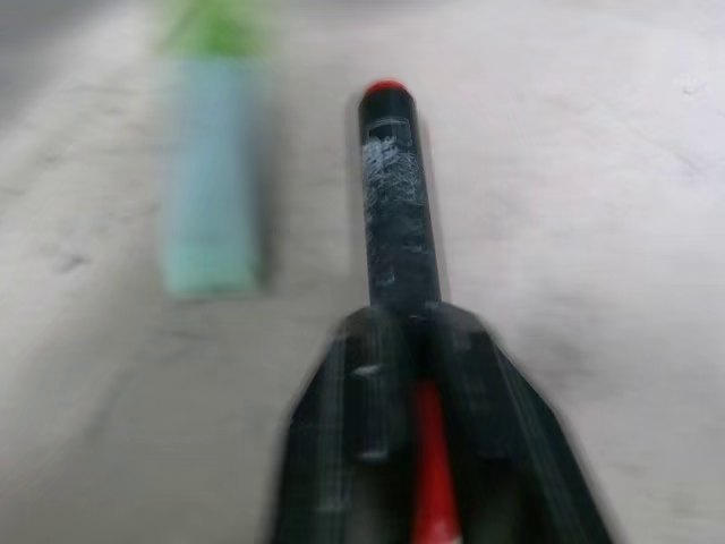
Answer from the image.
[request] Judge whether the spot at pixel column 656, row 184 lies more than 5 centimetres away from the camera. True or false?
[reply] true
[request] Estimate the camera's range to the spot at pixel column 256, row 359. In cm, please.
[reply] Approximately 10.6 centimetres.
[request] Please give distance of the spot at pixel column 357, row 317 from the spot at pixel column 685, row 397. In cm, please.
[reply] It's about 8.1 centimetres.
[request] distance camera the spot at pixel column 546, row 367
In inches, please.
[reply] Depth: 4.2 inches.
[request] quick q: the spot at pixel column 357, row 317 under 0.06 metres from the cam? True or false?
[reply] false
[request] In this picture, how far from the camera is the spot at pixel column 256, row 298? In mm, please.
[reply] I'd say 113 millimetres.
